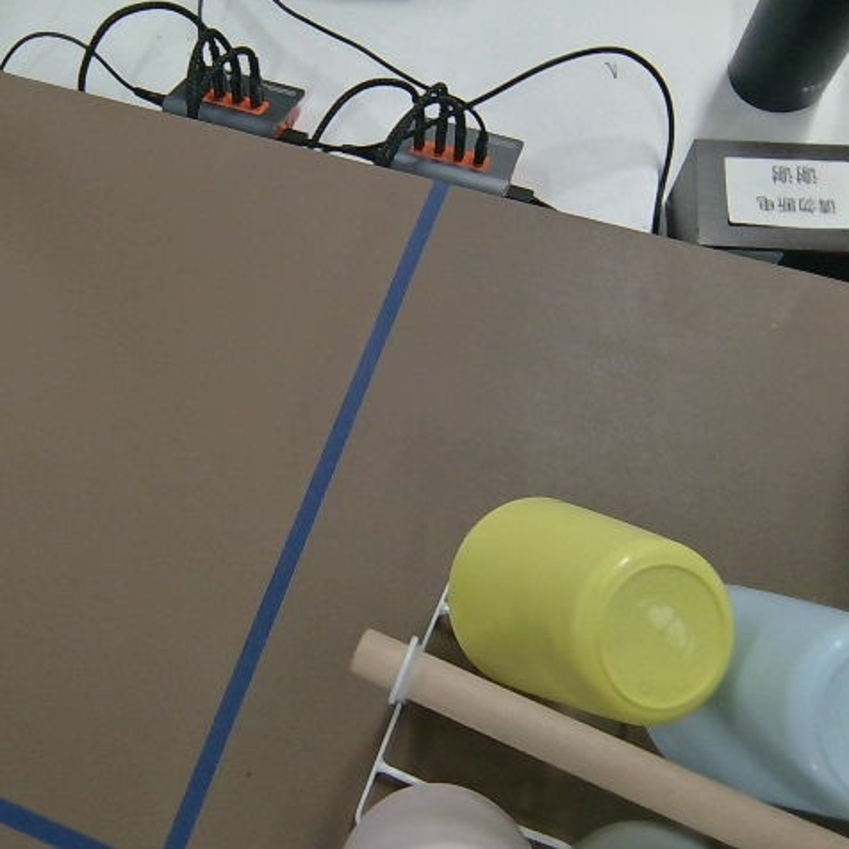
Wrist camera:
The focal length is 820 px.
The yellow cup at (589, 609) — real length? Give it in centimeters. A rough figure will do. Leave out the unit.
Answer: 10
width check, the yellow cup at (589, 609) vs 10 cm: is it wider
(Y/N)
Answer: N.
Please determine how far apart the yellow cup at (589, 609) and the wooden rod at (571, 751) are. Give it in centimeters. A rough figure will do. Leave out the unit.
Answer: 4
